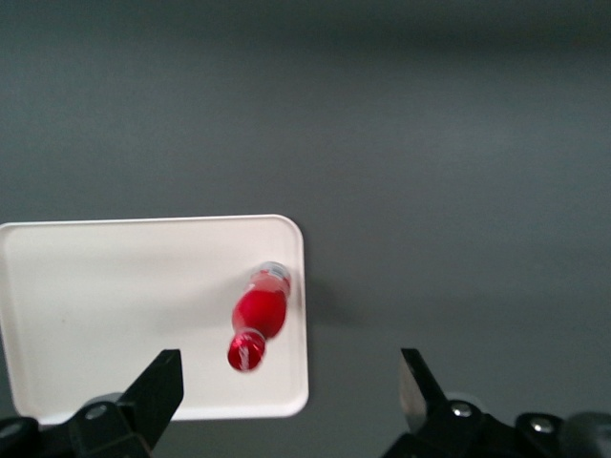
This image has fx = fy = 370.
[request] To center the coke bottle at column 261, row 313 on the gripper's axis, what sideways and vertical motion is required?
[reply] 3.4cm left, 4.3cm down
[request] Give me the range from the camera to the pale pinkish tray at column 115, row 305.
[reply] about 45.9cm
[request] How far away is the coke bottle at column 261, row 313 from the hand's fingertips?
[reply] about 17.6cm
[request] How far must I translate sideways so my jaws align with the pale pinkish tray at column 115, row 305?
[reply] 23.6cm left
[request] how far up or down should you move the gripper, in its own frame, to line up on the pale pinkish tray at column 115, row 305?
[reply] 8.1cm down
